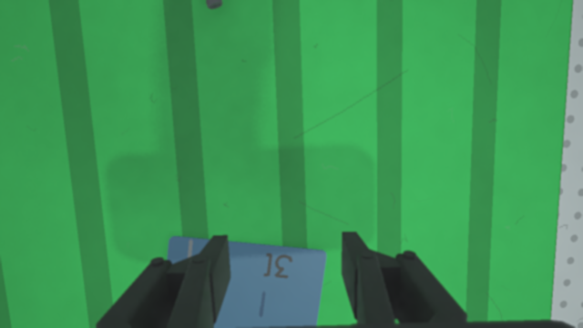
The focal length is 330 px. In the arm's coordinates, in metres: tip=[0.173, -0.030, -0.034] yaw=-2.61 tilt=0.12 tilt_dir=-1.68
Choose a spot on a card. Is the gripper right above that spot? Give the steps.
Card: pixel (264, 282)
Where the gripper would land: (282, 230)
Offset right in the picture ~ -0.010 m
Offset up in the picture ~ -0.029 m
Picture right, in the arm's axes = (cos(yaw), sin(yaw)) = (cos(-2.61), sin(-2.61)) = (-0.862, -0.507)
Picture up, in the arm's axes = (-sin(yaw), cos(yaw)) = (0.507, -0.862)
Move = offset right * picture right + offset up * picture up = -0.010 * (-0.862, -0.507) + (-0.029) * (0.507, -0.862) = (-0.006, 0.030) m
New position = tip + move = (0.173, -0.030) + (-0.006, 0.030) = (0.167, 0.000) m
Distance to move = sqrt((-0.006)**2 + 0.030**2) = 0.031 m
Lined up (within 0.02 m)? 0.031 >= 0.02, so no
